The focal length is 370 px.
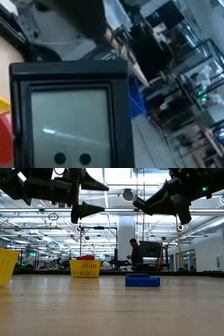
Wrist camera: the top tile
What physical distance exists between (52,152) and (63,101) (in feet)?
0.05

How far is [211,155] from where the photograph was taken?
5.05 metres

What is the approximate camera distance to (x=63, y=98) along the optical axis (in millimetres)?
103

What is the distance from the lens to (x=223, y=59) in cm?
524.6

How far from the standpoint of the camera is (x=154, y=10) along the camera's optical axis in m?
5.41

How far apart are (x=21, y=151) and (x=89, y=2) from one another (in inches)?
5.64

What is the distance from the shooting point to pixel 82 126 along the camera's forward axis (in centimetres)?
10.2

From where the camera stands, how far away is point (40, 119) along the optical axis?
101mm

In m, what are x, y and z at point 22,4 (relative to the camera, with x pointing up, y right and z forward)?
(0.764, -0.864, 3.519)

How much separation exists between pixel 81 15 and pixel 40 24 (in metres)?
3.60

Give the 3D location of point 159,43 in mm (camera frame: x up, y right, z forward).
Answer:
(492, 564, 4929)

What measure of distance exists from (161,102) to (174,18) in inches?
44.53

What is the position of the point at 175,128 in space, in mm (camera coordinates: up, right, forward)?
(-618, 828, 5179)

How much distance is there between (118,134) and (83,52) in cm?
336.6

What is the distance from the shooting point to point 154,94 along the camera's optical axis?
5241mm

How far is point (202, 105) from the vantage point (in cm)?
517.8

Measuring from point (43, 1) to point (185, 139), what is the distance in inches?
198.87

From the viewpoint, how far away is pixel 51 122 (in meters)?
0.10
